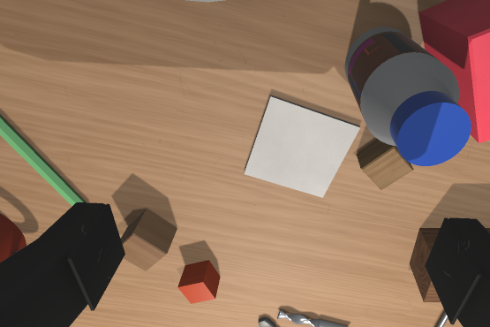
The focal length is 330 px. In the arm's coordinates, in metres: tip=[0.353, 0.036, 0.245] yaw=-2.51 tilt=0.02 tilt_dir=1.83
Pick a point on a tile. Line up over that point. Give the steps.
Tile: pixel (299, 147)
Going straight down, the gripper lands at: (285, 76)
Gap right in the picture: about 0.014 m
Gap up in the picture: about -0.055 m
Picture right, in the arm's axes = (cos(yaw), sin(yaw)) = (cos(-2.51), sin(-2.51)) = (-0.807, -0.590)
Picture up, in the arm's axes = (-sin(yaw), cos(yaw)) = (0.590, -0.807)
Move = gap right * picture right + gap up * picture up = 0.014 * (-0.807, -0.590) + (-0.055) * (0.590, -0.807) = (-0.044, 0.036) m
Target = tip + move = (0.353, 0.036) + (-0.044, 0.036) = (0.309, 0.072) m
Length of the move = sqrt((-0.044)^2 + 0.036^2) = 0.057 m
Lined up to begin with (within 0.02 m)? 0.057 >= 0.02, so no
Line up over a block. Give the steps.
Block: pixel (383, 163)
Going straight down, the gripper lands at: (285, 76)
Gap right in the picture: about 0.076 m
Gap up in the picture: about -0.053 m
Picture right, in the arm's axes = (cos(yaw), sin(yaw)) = (cos(-2.51), sin(-2.51)) = (-0.807, -0.590)
Picture up, in the arm's axes = (-sin(yaw), cos(yaw)) = (0.590, -0.807)
Move = gap right * picture right + gap up * picture up = 0.076 * (-0.807, -0.590) + (-0.053) * (0.590, -0.807) = (-0.093, -0.002) m
Target = tip + move = (0.353, 0.036) + (-0.093, -0.002) = (0.260, 0.034) m
Length of the move = sqrt((-0.093)^2 + (-0.002)^2) = 0.093 m
Lined up to begin with (within 0.02 m)? 0.093 >= 0.02, so no
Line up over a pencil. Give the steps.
Pencil: pixel (38, 163)
Going straight down, the gripper lands at: (285, 76)
Gap right in the picture: about -0.199 m
Gap up in the picture: about -0.079 m
Picture right, in the arm's axes = (cos(yaw), sin(yaw)) = (cos(-2.51), sin(-2.51)) = (-0.807, -0.590)
Picture up, in the arm's axes = (-sin(yaw), cos(yaw)) = (0.590, -0.807)
Move = gap right * picture right + gap up * picture up = -0.199 * (-0.807, -0.590) + (-0.079) * (0.590, -0.807) = (0.114, 0.181) m
Target = tip + move = (0.353, 0.036) + (0.114, 0.181) = (0.467, 0.217) m
Length of the move = sqrt(0.114^2 + 0.181^2) = 0.214 m
Lined up to begin with (within 0.02 m)? 0.214 >= 0.02, so no
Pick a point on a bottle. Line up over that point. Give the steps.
Bottle: pixel (407, 96)
Going straight down, the gripper lands at: (285, 76)
Gap right in the picture: about 0.055 m
Gap up in the picture: about 0.023 m, ignoring height (the point only appears below the landing spot because of the viewpoint)
Picture right, in the arm's axes = (cos(yaw), sin(yaw)) = (cos(-2.51), sin(-2.51)) = (-0.807, -0.590)
Picture up, in the arm's axes = (-sin(yaw), cos(yaw)) = (0.590, -0.807)
Move = gap right * picture right + gap up * picture up = 0.055 * (-0.807, -0.590) + 0.023 * (0.590, -0.807) = (-0.031, -0.051) m
Target = tip + move = (0.353, 0.036) + (-0.031, -0.051) = (0.322, -0.015) m
Length of the move = sqrt((-0.031)^2 + (-0.051)^2) = 0.060 m
Lined up to begin with (within 0.02 m)? 0.060 >= 0.02, so no
